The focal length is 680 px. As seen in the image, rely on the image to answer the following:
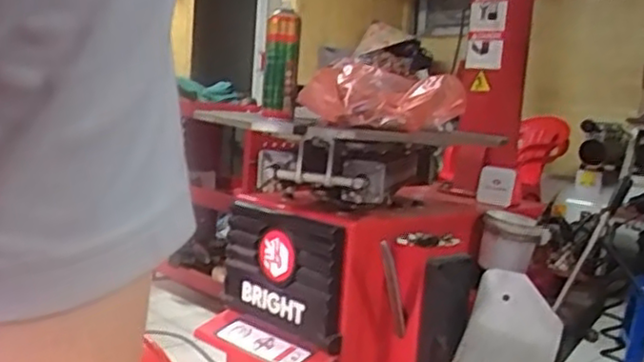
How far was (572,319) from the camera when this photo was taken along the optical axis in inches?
47.25

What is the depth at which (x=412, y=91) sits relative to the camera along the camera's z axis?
45.42 inches

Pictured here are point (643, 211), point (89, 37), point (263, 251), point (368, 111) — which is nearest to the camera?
point (89, 37)

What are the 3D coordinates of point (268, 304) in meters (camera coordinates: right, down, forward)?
(-0.103, 0.237, 1.316)

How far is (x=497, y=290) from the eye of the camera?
3.996ft

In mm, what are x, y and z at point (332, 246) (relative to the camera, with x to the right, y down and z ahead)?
(17, 113, 1183)

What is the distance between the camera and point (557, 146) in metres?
2.442

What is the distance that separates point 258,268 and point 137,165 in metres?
1.102

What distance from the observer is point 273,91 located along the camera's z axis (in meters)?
1.209

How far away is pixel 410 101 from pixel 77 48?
0.965 m

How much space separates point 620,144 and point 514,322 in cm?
137.6

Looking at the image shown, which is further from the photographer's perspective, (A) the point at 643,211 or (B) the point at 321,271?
(A) the point at 643,211

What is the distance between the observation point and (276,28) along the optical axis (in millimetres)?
1202

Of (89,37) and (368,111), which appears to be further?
(368,111)

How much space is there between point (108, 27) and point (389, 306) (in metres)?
1.079

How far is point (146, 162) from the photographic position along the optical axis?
24.6 cm

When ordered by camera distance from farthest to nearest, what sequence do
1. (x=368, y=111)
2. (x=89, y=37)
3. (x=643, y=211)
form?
(x=643, y=211) > (x=368, y=111) > (x=89, y=37)

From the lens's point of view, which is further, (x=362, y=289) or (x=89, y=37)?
(x=362, y=289)

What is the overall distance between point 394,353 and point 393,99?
46.2 centimetres

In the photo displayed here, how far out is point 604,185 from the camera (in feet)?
7.720

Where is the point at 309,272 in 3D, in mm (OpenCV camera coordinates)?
(-23, 165, 1231)

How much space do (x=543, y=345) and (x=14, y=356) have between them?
1058 millimetres

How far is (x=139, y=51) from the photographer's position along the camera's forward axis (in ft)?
0.744
